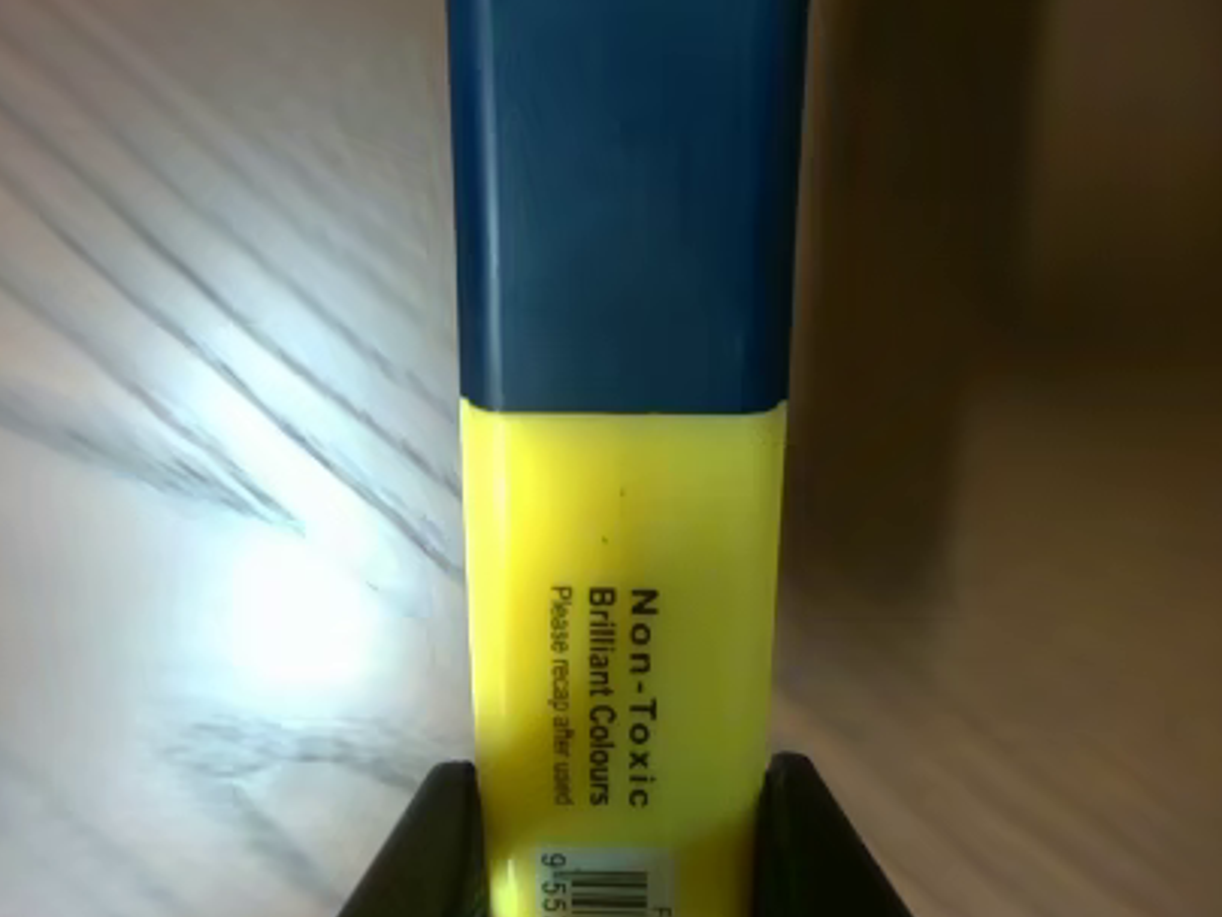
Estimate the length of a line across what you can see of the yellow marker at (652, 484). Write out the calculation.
True size ~ 2.2 cm
Endpoints: (467, 484), (778, 484)
Size in the image = 778 - 467 = 311 px
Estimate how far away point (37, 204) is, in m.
0.14
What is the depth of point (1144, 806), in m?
0.16
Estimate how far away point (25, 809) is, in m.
0.18
